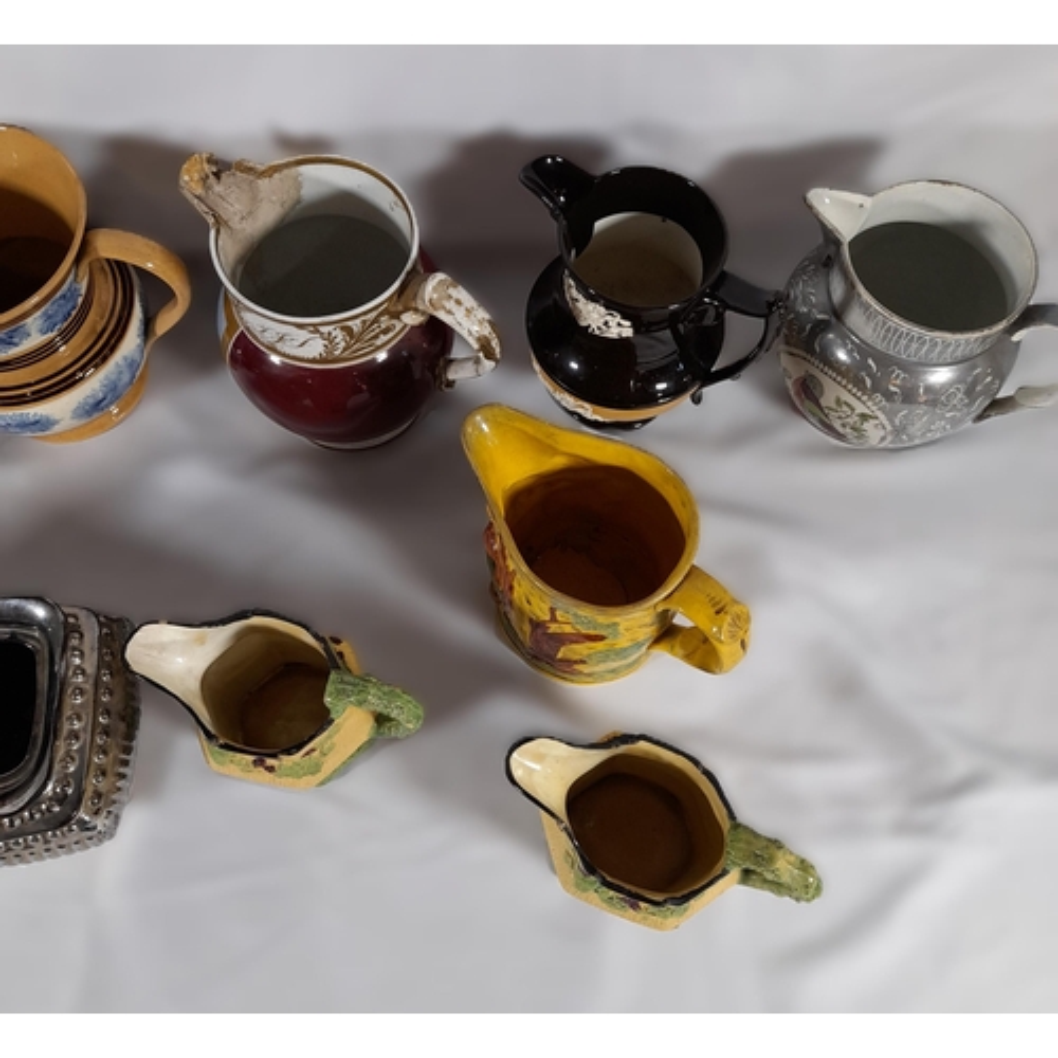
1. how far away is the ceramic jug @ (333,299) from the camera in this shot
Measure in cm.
It's 67.6 centimeters away.
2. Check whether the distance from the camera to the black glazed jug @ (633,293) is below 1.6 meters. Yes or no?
yes
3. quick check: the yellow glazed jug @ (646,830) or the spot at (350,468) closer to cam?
The yellow glazed jug @ (646,830) is nearer the lens.
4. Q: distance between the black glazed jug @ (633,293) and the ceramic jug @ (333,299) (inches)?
Roughly 5.1 inches in a straight line.
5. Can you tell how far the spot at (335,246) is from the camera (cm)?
Roughly 67.9 centimeters.
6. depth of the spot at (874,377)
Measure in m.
0.667 meters, roughly.
